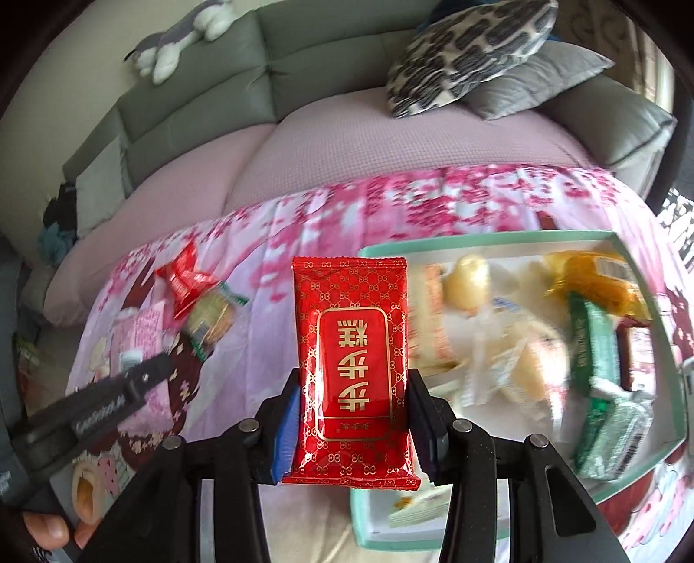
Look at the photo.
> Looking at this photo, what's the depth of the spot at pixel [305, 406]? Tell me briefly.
Depth: 10.2 cm.
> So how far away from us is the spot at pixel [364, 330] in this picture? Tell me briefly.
Close to 11.0 cm.
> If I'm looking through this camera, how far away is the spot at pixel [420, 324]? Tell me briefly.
Maybe 16.9 cm.
